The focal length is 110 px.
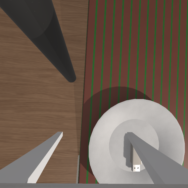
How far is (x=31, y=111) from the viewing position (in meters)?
1.04

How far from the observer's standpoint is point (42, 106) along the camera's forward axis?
104.7 centimetres

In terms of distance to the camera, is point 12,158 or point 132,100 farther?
point 12,158

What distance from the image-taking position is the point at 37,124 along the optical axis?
3.408 ft

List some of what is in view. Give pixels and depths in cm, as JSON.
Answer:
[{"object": "plate", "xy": [117, 145], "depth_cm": 18.4}, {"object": "plug", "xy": [135, 160], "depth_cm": 17.6}]

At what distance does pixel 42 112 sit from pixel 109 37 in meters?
1.02

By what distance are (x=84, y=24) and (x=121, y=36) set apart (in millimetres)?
1086

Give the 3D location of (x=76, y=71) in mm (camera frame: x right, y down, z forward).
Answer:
(-168, -219, 1086)

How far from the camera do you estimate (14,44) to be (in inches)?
40.78

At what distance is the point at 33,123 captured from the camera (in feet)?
3.40

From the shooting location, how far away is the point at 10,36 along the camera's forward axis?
1035 mm

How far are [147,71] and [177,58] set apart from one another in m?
0.06

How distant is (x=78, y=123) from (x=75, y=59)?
611 mm

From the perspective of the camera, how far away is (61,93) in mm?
1067

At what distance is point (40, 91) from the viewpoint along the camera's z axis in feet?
3.44

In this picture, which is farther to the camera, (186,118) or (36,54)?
(36,54)

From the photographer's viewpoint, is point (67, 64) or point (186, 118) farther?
point (67, 64)

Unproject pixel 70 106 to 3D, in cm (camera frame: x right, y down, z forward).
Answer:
(-22.2, 11.5, 107.2)
